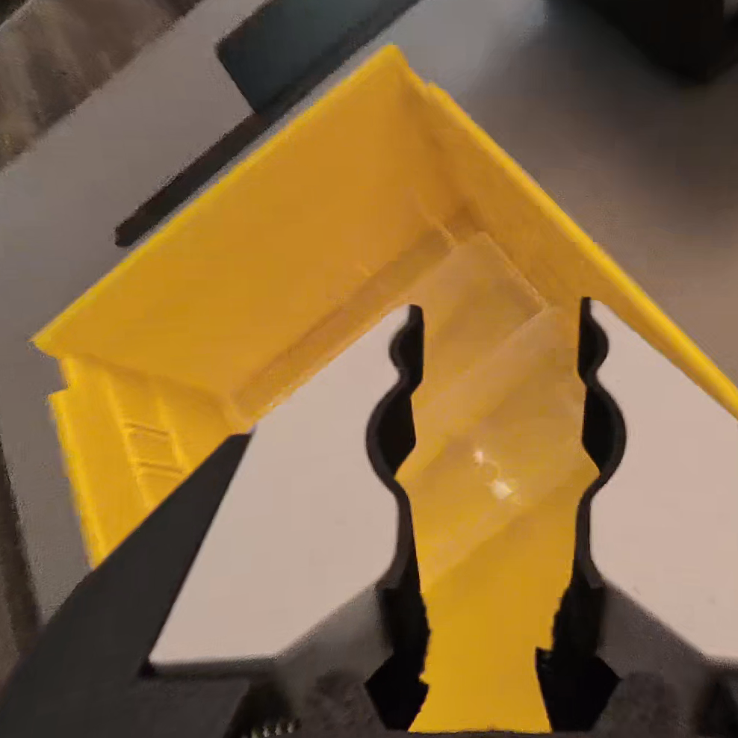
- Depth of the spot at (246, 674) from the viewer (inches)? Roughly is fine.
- 3 inches.
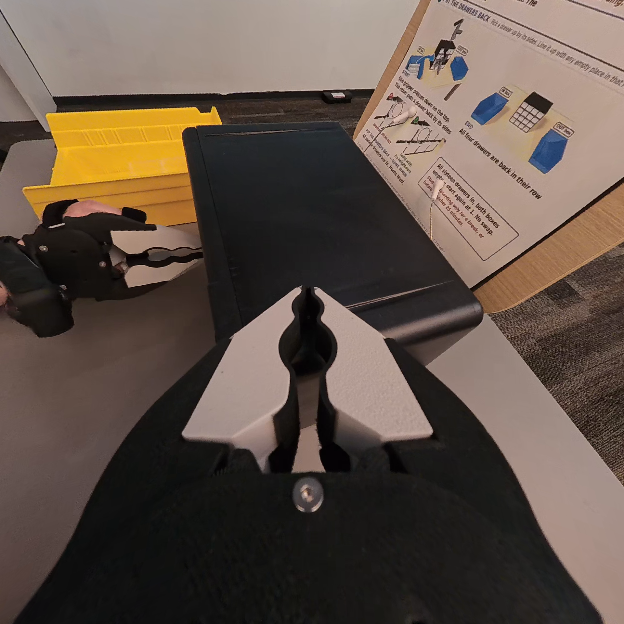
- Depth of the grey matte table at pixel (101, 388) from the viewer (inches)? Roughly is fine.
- 13 inches.
